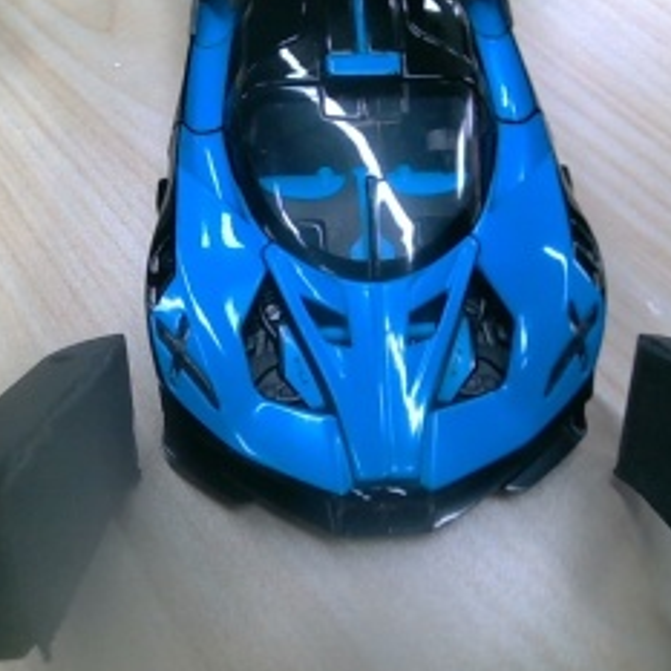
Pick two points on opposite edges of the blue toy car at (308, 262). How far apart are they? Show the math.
True size ≈ 6.4 cm
Opposite edges: (151, 262), (600, 262)
Apparent size = 600 - 151 = 449 px
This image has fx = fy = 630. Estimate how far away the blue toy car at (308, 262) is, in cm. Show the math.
Depth = focal length · true size / apparent size = 630 · 6.4 / 449 = 9.0 cm
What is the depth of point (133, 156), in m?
0.135
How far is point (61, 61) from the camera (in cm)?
15.0
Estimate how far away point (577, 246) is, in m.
0.090
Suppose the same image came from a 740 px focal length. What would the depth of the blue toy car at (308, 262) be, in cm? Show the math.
Depth = focal length · true size / apparent size = 740 · 6.4 / 449 = 10.5 cm
